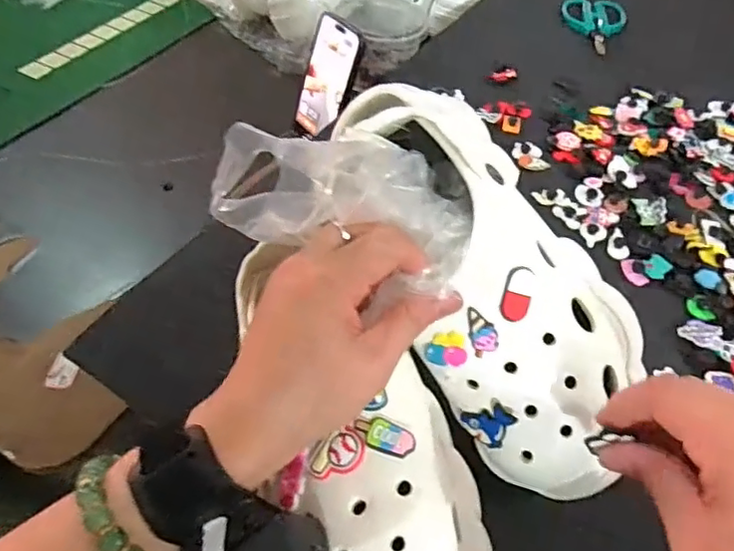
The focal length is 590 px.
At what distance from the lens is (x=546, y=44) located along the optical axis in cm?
81.5

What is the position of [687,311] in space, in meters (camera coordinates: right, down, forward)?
(0.261, 0.029, 0.459)

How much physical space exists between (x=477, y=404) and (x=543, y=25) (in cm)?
67.3

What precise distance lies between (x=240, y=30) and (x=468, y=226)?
2.502ft

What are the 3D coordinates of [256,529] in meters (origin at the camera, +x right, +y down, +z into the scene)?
(-0.047, 0.111, 0.274)

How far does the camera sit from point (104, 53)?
0.887 metres

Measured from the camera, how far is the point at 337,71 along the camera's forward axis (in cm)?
68.6

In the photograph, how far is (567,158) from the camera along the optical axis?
0.572 meters

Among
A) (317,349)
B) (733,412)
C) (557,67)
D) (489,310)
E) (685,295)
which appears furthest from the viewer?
(557,67)

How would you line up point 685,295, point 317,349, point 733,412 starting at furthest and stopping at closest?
1. point 685,295
2. point 317,349
3. point 733,412

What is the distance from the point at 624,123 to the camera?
0.597 m

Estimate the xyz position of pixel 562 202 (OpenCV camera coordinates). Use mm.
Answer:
(185, -69, 534)

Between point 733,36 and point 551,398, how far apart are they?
26.96 inches

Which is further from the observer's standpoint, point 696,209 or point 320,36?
point 320,36

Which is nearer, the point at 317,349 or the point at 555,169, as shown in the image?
the point at 317,349

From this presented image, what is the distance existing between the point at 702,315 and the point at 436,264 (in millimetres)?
280

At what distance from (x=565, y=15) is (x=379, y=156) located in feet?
1.844

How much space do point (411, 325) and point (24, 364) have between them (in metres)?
0.429

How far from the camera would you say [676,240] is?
496 mm

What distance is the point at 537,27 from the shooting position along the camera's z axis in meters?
0.812

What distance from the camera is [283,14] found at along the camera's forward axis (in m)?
0.847

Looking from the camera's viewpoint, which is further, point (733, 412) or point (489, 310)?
point (489, 310)

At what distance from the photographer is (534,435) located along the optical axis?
12.81 inches
